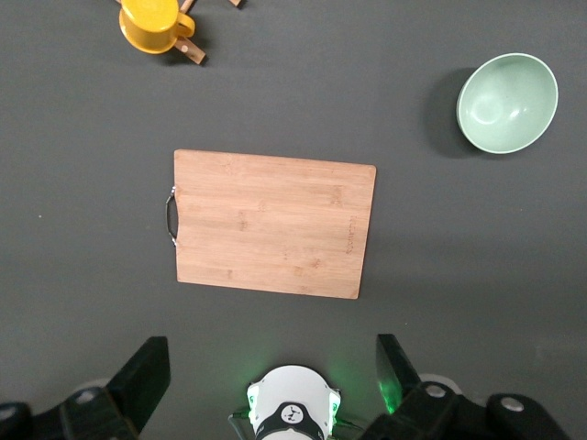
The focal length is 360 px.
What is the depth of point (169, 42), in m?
0.492
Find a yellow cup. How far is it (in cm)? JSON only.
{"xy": [156, 23], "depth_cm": 44.6}
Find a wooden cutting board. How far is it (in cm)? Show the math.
Position in the image: (274, 223)
Edge pixels: (177, 215), (367, 232)
Size in the image = √((367 − 177)² + (232 − 215)²) = 191 px
Real size ≈ 32.6 cm
Distance from the camera = focal length × real size / size in the image = 360 × 32.6 / 191 = 61.4 cm
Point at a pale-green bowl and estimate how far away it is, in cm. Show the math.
Position in the image: (508, 101)
Edge pixels: (475, 71), (541, 136)
Size in the image = √((541 − 475)² + (136 − 71)²) = 93 px
Real size ≈ 13.4 cm
Distance from the camera = focal length × real size / size in the image = 360 × 13.4 / 93 = 51.9 cm
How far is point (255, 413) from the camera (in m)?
0.651
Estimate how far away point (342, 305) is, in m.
0.652
